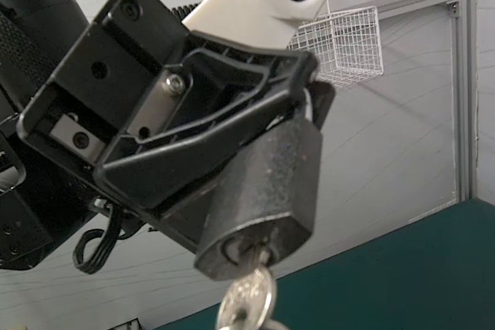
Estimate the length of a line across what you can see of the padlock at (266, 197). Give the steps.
True size: about 3.4 cm
Edges: (243, 274), (291, 119)
Size in the image = sqrt((291 - 243)^2 + (274 - 119)^2) = 162 px
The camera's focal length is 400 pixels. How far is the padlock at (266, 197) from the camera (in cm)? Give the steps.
Distance from the camera = focal length * true size / size in the image = 400 * 3.4 / 162 = 8.4 cm
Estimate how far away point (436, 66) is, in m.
0.77
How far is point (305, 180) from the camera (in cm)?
8.3
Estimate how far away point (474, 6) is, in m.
0.72
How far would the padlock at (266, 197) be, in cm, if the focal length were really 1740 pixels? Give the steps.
Distance from the camera = focal length * true size / size in the image = 1740 * 3.4 / 162 = 36.5 cm
